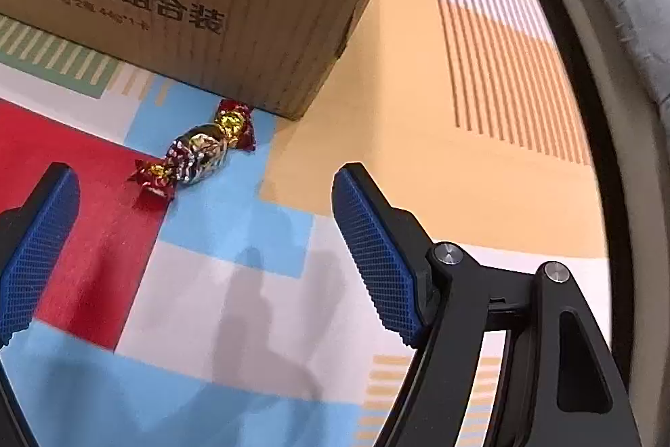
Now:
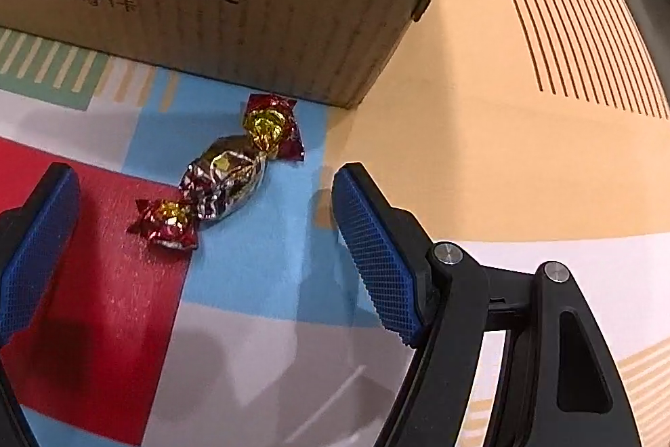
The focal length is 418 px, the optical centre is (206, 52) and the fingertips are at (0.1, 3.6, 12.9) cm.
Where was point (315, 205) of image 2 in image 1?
[261, 184]
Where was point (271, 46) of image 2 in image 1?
[240, 66]
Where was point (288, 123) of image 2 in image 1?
[246, 122]
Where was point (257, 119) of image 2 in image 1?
[224, 117]
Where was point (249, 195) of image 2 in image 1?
[213, 169]
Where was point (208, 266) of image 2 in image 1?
[179, 217]
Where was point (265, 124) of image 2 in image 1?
[229, 121]
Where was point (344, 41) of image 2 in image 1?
[289, 68]
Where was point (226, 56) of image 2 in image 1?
[208, 70]
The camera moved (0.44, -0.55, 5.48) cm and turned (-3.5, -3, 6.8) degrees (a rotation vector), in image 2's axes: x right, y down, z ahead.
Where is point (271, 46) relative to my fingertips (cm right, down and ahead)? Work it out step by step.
In image 1: (240, 66)
Lens distortion: small
Corrected for the turn = (240, 66) rotated by (3.5, 3, -6.8) degrees = (262, 35)
Disparity in y = 35 - 46 = -11 px
Pixels from centre = 35 - 52 = -17 px
Depth = (focal length * move down - pixels from centre * move ahead) / disparity = (418 * (-0.55) - (-17) * 5.48) / (-11) = (-229.9 - (-93.16)) / (-11) = -136.74 / (-11) = 12.4 cm
Right of the camera = (x - centre x) * depth / focal length = (271 - 206) * 12.4 / 418 = 1.9 cm
Down from the camera = (y - centre y) * depth / focal length = (46 - 52) * 12.4 / 418 = -0.2 cm
Offset = (right, down, depth) - fingertips = (1.9, -0.2, 12.4) - (0.1, 3.6, 12.9) = (1.8, -3.8, -0.5) cm
Between the fingers? no
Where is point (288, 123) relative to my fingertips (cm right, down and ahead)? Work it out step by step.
In image 1: (246, 122)
Lens distortion: small
Corrected for the turn = (246, 122) rotated by (3.5, 3, -6.8) degrees = (274, 90)
Disparity in y = 90 - 123 = -33 px
Pixels from centre = 90 - 52 = 38 px
Depth = (focal length * move down - pixels from centre * move ahead) / disparity = (418 * (-0.55) - 38 * 5.48) / (-33) = (-229.9 - 208.24) / (-33) = -438.14 / (-33) = 13.3 cm
Right of the camera = (x - centre x) * depth / focal length = (288 - 206) * 13.3 / 418 = 2.6 cm
Down from the camera = (y - centre y) * depth / focal length = (123 - 52) * 13.3 / 418 = 2.3 cm
Offset = (right, down, depth) - fingertips = (2.6, 2.3, 13.3) - (0.1, 3.6, 12.9) = (2.5, -1.3, 0.4) cm
Between the fingers? maybe
